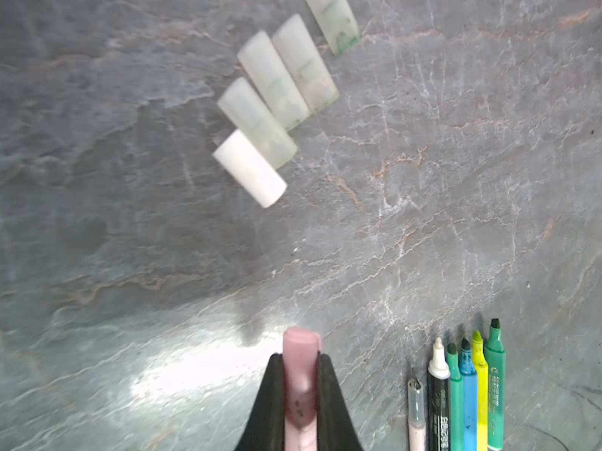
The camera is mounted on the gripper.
Q: Range to the grey marbled desk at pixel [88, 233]? A rough figure will do.
A: around 10 cm
Q: At what distance from the camera does the pastel pink plastic pen cap at pixel [301, 342] appear? A rough figure will do.
A: around 8 cm
Q: Between the white cap at pixel [250, 168] and the frosted caps at pixel [271, 81], what's the distance? A rough figure will do.
A: around 4 cm
Q: How far apart, point to point, are the pastel pink plastic pen cap at pixel [301, 342] and the grey marbled desk? A rough figure will do.
A: around 9 cm
